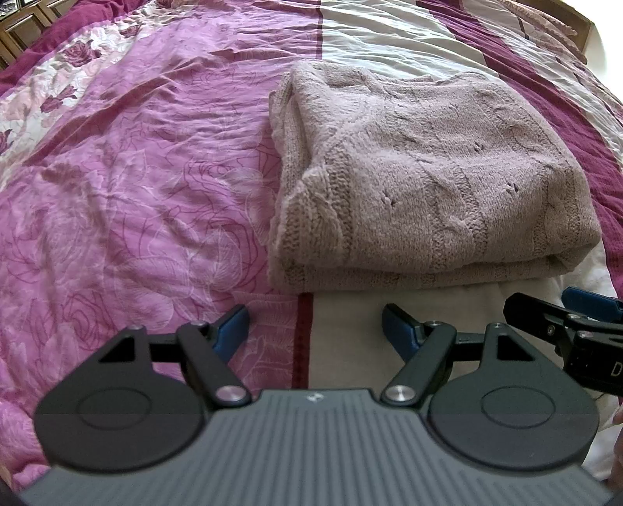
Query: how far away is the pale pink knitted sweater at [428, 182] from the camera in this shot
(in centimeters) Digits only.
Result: 13.9
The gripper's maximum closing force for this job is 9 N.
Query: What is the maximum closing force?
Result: The maximum closing force is 9 N.
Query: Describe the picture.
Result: A folded pale pink cable-knit item lies on a bed with purple, white and floral bedding, with a black and grey gripper in the foreground.
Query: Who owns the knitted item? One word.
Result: Unknown
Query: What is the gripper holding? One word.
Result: Nothing
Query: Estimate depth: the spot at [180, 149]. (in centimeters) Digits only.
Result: 23.1
